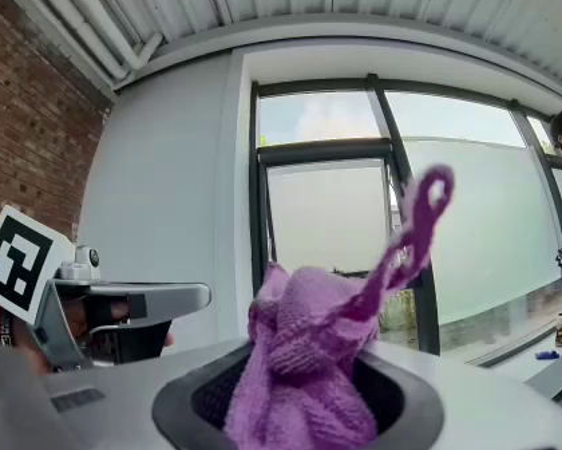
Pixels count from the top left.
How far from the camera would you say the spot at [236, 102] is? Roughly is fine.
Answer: 1.0 m.
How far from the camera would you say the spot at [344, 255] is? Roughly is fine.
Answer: 1.2 m.
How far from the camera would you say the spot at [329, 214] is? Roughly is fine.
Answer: 1.3 m.
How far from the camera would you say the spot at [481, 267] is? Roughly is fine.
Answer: 0.9 m.
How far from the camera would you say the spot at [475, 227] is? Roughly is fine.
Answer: 1.0 m.
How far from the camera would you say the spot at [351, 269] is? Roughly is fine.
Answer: 1.2 m.
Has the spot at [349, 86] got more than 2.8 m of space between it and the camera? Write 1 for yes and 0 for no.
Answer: 0
